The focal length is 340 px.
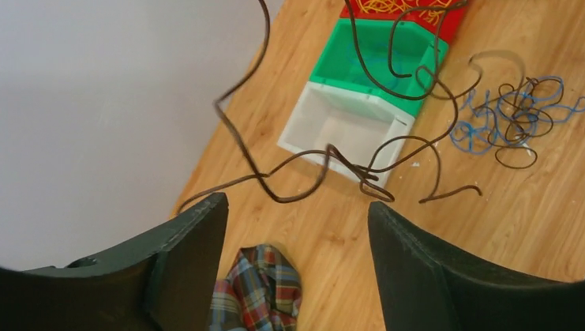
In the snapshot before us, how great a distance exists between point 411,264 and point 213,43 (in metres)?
0.730

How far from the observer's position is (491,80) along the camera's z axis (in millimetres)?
471

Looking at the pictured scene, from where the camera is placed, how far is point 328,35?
0.686m

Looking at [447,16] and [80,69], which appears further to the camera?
[80,69]

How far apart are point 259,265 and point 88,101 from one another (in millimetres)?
421

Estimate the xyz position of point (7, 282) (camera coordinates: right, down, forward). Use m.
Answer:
(-0.035, 0.014, 0.042)

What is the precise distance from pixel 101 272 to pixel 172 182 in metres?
0.762

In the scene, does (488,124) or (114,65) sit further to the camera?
(114,65)

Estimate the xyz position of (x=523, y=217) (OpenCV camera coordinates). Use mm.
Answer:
(277, 63, 402)

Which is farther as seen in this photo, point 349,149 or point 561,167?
point 349,149

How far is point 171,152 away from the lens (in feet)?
2.480

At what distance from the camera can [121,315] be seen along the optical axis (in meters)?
0.063

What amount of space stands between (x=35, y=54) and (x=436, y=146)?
634 mm

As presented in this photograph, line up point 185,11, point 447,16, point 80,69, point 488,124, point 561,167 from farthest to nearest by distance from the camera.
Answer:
point 185,11
point 80,69
point 447,16
point 488,124
point 561,167

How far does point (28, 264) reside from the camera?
2.091 feet

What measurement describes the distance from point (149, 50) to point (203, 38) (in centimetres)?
11.6

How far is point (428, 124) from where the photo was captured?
0.506 m

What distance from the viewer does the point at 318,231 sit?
0.562 meters

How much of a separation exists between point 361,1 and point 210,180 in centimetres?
47.3

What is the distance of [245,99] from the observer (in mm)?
779

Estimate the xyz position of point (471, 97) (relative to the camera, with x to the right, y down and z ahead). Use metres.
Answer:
(0.257, -0.097, 0.480)

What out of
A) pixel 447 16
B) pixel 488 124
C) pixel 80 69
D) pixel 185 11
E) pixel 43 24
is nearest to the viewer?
pixel 488 124

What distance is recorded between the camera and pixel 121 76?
2.075ft
